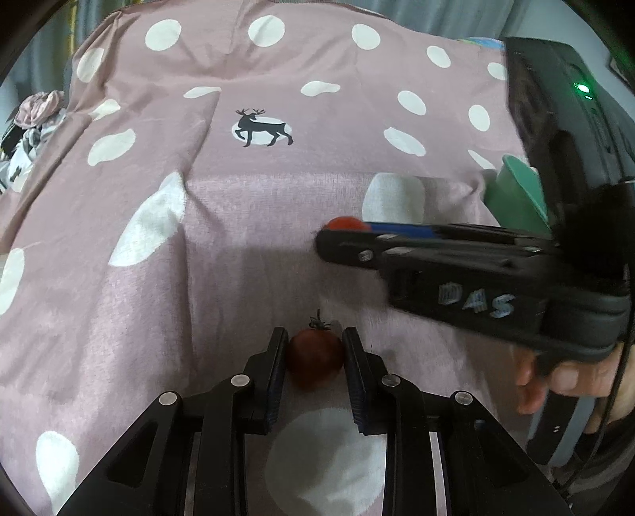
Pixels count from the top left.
the surface at (343,472) range from camera ... 9 cm
the surface at (194,164) distance to camera ... 17 cm
the surface at (478,120) to the surface at (519,316) dist ... 62 cm
